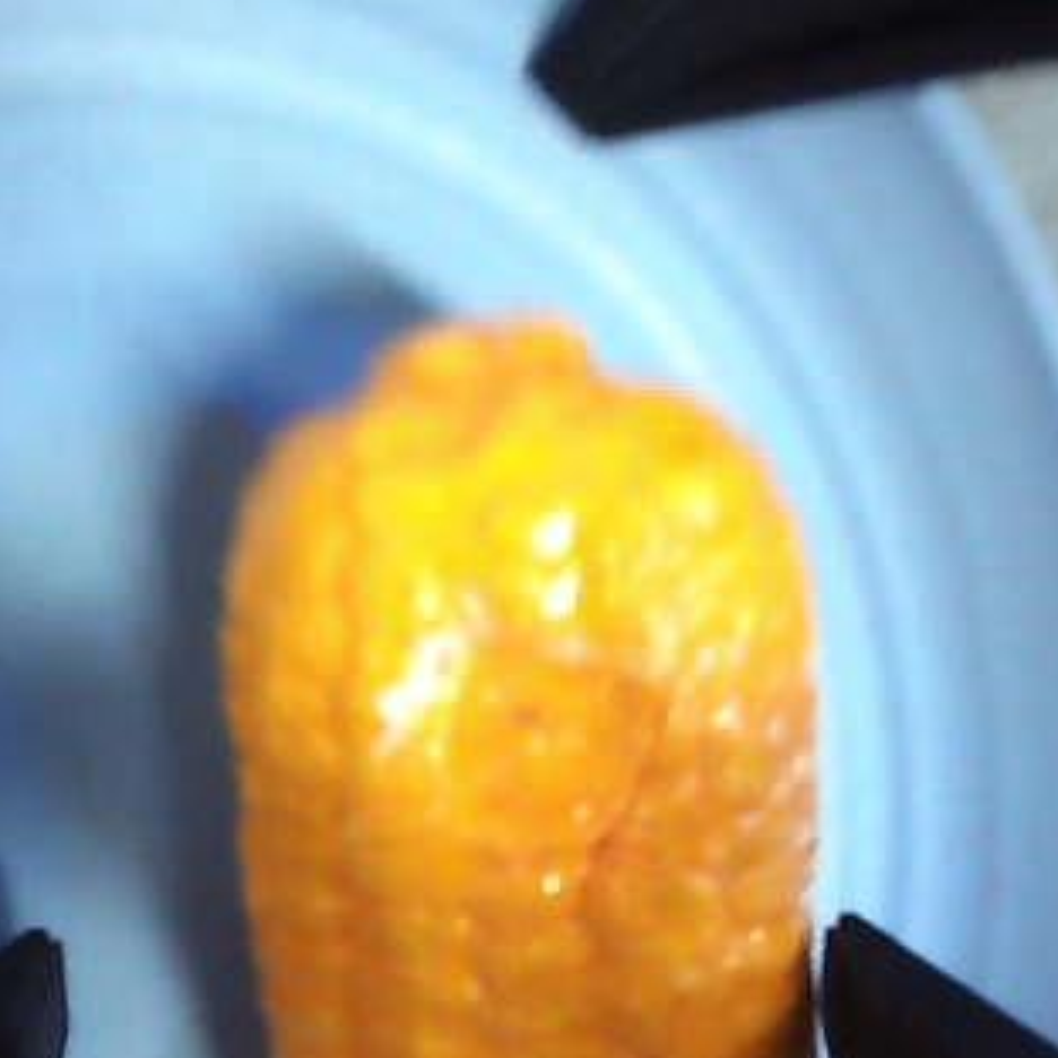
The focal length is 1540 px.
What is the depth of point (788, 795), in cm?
12.0
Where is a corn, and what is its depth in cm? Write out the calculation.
Location: (517, 635)
Endpoints: (245, 863), (808, 863)
Size in the image = 808 - 245 = 563 px
Real size ≈ 4.5 cm
Depth = focal length · real size / size in the image = 1540 · 4.5 / 563 = 12.3 cm
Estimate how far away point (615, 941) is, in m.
0.114
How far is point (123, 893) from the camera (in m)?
0.164
